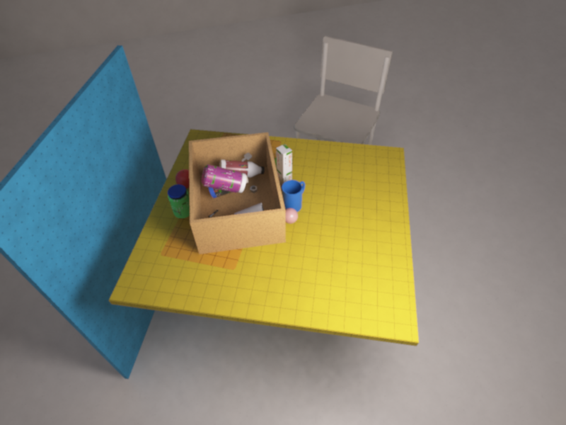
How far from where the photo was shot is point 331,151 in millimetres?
1681

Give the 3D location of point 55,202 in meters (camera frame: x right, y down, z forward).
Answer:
(-0.723, -0.033, 1.246)

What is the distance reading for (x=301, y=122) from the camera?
95.73 inches

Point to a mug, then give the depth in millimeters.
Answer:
(293,199), 1402 millimeters

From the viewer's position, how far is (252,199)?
150.2 centimetres

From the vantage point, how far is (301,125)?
2.413 m

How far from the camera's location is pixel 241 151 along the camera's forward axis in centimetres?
153.6

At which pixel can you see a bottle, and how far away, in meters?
(243,167), 1.496 meters

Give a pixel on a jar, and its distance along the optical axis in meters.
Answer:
(223, 178), 1.353 meters

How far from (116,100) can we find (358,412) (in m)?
1.699

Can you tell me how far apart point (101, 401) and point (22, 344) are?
1.832 feet

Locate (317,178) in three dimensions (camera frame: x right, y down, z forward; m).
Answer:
(0.138, -0.135, 1.575)

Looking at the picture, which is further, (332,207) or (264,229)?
(332,207)

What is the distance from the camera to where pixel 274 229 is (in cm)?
130.9

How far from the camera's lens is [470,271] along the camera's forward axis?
2266 mm

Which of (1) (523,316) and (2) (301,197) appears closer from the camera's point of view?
(2) (301,197)

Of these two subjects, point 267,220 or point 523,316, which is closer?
point 267,220

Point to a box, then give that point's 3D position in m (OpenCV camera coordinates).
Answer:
(284, 163), at (0.004, -0.175, 1.416)

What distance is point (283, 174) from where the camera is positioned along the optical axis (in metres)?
1.456

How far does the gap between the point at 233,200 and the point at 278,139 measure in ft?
1.319

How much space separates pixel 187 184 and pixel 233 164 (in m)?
0.192
